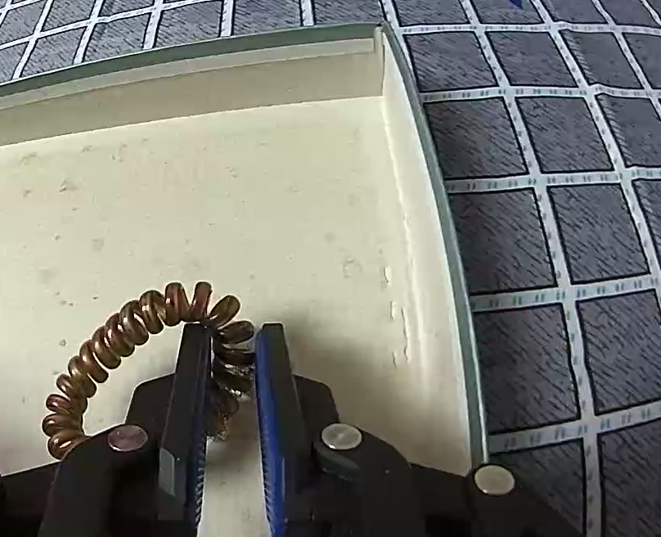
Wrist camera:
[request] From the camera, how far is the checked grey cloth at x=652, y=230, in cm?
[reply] approx. 15.9 cm
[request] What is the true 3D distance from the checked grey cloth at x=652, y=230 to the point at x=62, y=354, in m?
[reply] approx. 0.211 m
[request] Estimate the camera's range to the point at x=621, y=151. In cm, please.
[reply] approx. 17.4 cm
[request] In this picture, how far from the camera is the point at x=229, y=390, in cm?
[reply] approx. 12.6 cm
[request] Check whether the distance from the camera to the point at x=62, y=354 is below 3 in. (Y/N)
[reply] N
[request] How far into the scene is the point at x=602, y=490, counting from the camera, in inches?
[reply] approx. 4.9 in
